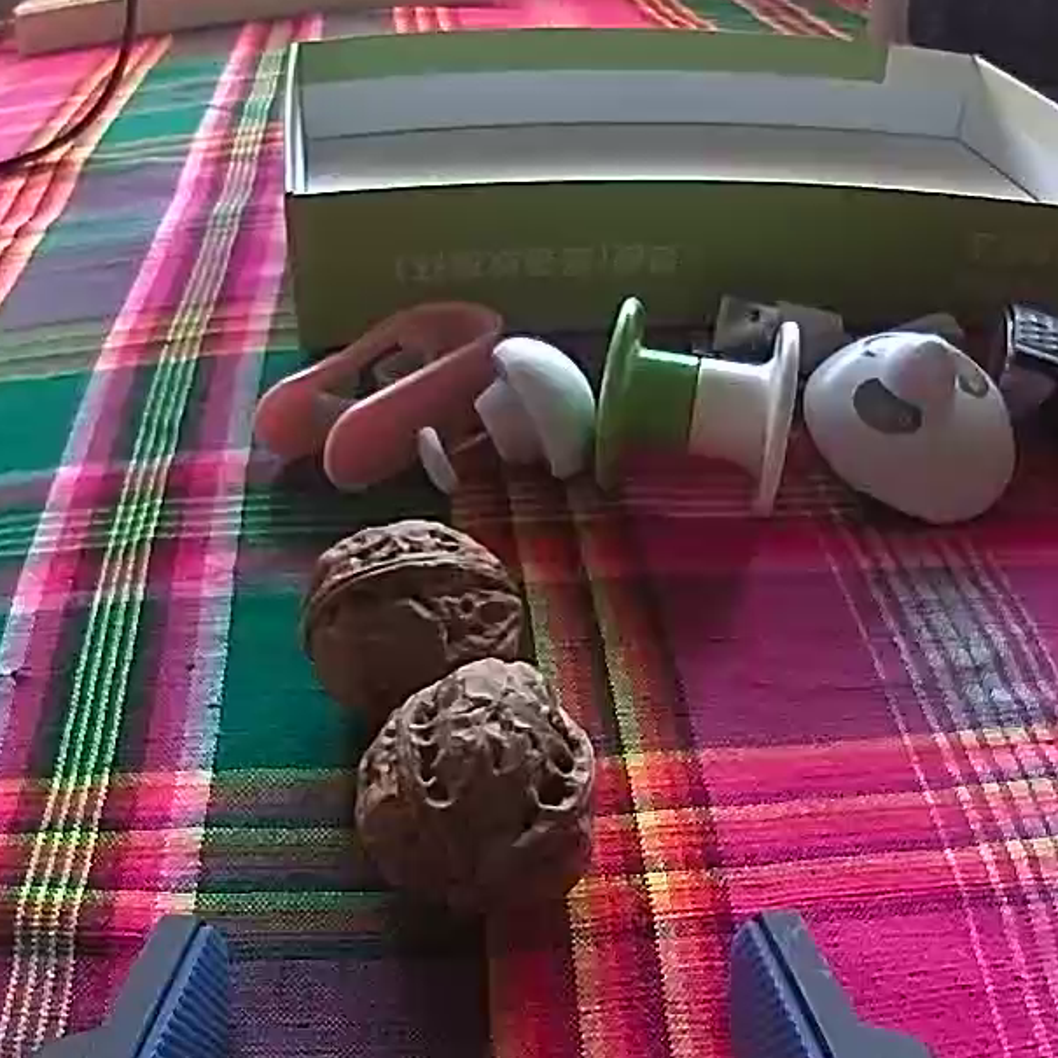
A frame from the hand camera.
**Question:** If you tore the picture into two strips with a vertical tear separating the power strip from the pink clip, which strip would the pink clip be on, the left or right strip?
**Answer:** Right

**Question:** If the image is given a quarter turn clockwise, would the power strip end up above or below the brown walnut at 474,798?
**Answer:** Above

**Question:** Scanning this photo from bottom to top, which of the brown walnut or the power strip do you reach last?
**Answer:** The power strip

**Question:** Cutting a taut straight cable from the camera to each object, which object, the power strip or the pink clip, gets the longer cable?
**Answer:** The power strip

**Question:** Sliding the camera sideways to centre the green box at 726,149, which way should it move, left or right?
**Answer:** Right

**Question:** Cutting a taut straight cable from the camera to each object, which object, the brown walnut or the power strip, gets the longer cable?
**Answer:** The power strip

